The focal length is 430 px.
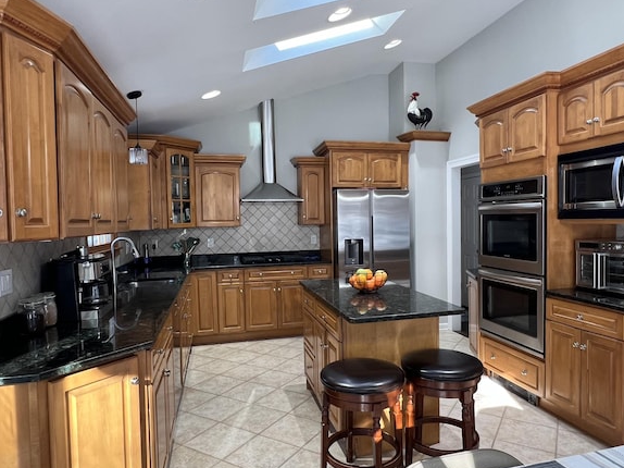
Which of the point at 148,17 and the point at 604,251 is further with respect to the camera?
the point at 604,251

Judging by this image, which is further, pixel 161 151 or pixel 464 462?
pixel 161 151

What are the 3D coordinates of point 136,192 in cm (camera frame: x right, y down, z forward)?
(-168, -40, 419)

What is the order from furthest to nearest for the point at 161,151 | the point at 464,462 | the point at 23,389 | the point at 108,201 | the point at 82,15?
the point at 161,151 > the point at 108,201 > the point at 82,15 > the point at 23,389 > the point at 464,462

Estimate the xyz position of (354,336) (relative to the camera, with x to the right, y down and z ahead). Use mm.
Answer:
(252, 598, 2488)

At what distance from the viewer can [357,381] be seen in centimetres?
205

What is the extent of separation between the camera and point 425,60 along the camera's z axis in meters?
5.48

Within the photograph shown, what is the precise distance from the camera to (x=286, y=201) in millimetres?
5725

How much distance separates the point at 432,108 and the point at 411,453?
4.44 m

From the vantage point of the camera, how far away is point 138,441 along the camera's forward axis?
1.86 meters

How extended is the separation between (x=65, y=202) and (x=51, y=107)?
380 millimetres

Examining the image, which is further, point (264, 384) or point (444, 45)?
point (444, 45)

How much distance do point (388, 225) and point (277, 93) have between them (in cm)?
211

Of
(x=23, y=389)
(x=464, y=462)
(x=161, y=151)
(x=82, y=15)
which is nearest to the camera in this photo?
(x=464, y=462)

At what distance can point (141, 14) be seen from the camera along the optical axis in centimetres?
223

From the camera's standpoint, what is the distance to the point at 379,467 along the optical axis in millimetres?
2052

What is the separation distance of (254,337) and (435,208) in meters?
2.72

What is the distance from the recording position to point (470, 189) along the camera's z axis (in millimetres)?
5501

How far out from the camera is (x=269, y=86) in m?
4.75

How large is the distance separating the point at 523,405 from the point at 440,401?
0.61 metres

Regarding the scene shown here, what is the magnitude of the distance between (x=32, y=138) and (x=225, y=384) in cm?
272

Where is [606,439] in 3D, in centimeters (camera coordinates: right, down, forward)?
(178, 124, 253)

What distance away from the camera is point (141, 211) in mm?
4216
